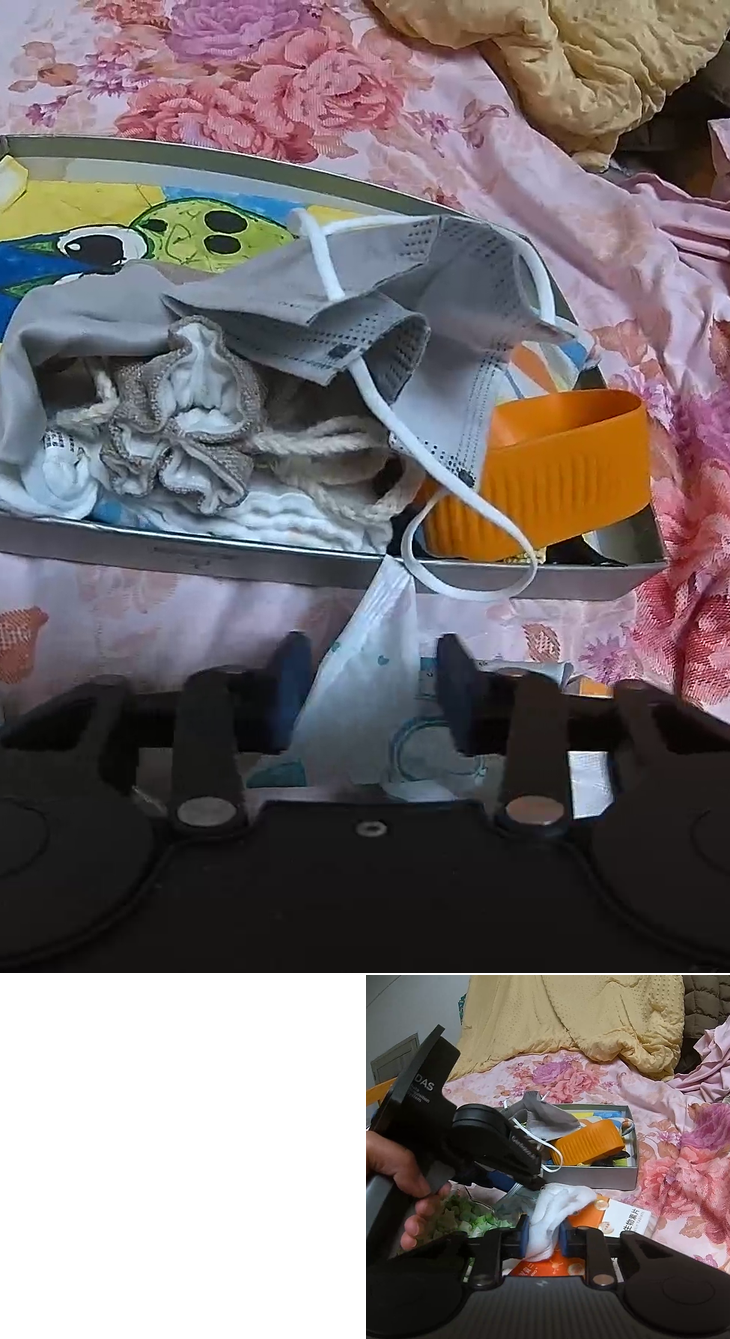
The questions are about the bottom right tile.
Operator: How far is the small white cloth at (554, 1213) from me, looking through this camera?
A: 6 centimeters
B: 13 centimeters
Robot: B
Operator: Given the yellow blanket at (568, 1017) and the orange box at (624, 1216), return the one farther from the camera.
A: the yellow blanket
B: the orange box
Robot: A
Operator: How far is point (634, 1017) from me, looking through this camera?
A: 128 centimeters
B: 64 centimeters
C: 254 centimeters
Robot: B
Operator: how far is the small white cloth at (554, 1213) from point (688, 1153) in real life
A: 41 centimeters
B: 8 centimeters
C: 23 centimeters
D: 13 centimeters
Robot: C
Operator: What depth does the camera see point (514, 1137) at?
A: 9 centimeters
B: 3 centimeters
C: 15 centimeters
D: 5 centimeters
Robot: C
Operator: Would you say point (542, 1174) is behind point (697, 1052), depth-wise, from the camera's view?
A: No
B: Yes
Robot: A
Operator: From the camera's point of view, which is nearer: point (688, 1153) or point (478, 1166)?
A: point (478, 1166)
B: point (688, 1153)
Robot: A
